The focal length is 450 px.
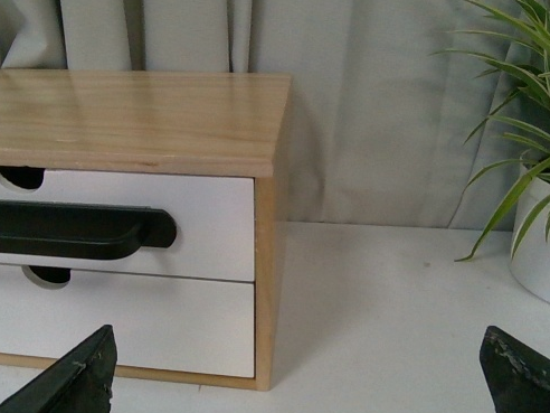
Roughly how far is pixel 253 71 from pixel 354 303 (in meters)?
0.292

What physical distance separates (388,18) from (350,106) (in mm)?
103

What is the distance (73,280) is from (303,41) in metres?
0.357

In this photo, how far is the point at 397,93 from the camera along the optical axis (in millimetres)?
544

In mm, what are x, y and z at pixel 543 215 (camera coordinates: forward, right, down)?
(437, 257, 9)

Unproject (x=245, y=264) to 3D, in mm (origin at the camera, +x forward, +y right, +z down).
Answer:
(308, -21, 41)

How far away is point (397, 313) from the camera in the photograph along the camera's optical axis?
47.4 cm

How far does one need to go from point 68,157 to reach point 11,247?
0.071m

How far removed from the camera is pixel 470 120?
21.55 inches

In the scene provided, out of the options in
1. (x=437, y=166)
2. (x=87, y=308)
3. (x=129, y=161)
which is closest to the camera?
(x=129, y=161)

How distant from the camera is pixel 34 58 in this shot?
20.82 inches

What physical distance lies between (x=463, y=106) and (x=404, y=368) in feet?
1.038

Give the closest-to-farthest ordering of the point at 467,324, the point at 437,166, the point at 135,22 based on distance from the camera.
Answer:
the point at 467,324, the point at 135,22, the point at 437,166

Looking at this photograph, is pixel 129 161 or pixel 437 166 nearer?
pixel 129 161

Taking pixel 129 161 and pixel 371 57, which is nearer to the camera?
pixel 129 161

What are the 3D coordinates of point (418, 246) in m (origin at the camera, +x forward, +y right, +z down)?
(0.588, 0.187, 0.053)

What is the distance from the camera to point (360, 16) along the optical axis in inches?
19.90

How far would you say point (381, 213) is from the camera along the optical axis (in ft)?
2.054

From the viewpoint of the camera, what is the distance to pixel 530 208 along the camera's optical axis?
0.476 meters

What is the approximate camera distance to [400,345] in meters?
0.432

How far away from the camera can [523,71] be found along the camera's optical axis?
0.467 metres

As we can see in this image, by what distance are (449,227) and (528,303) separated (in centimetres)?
16.0

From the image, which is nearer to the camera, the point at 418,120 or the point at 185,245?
the point at 185,245
